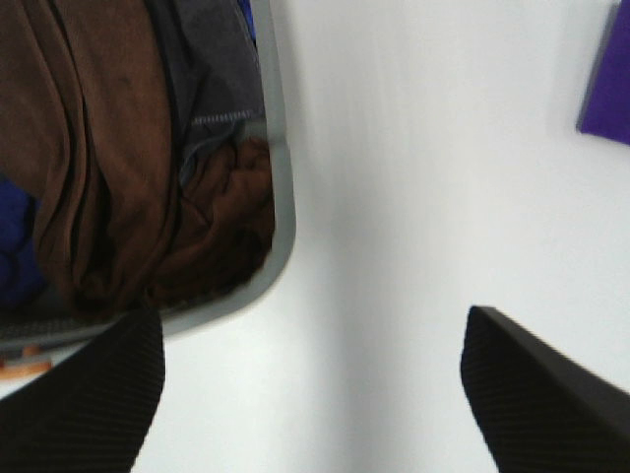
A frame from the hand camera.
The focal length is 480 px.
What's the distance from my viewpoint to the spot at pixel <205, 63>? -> 39.3 cm
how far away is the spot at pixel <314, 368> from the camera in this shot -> 40.6 cm
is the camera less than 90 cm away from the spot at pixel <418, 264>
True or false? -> true
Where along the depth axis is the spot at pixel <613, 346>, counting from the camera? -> 41.4 cm
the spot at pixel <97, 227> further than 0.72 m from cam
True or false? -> false
